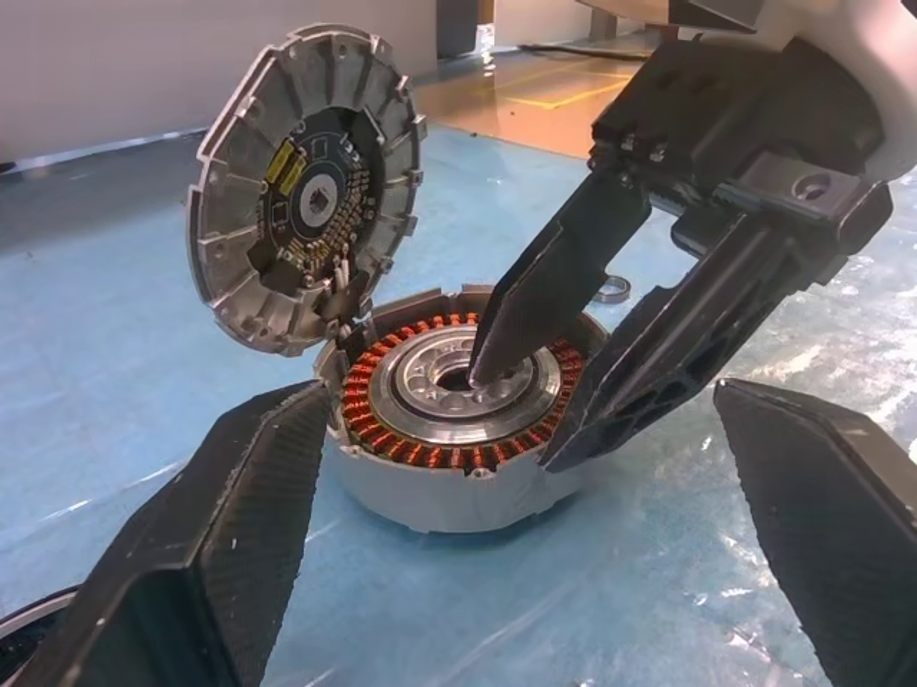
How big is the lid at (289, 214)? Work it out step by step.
Actual size: about 8.9 cm
Edge pixels: (221, 324), (390, 55)
Apparent size = sqrt((390 - 221)^2 + (324 - 55)^2) = 318 px
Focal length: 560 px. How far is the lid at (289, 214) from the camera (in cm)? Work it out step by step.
Distance = focal length * actual size / apparent size = 560 * 8.9 / 318 = 15.7 cm
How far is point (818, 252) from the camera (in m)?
0.12
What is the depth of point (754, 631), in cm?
13.6
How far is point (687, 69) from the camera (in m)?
0.13
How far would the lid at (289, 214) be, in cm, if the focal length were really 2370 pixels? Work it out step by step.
Distance = focal length * actual size / apparent size = 2370 * 8.9 / 318 = 66.3 cm
